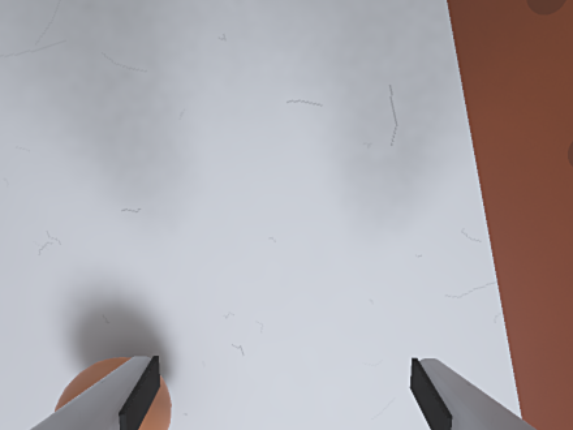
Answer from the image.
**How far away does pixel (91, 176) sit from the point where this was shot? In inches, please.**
I'd say 5.9 inches.

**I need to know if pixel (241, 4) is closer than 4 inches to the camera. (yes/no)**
no

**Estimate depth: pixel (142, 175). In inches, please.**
It's 5.9 inches away.

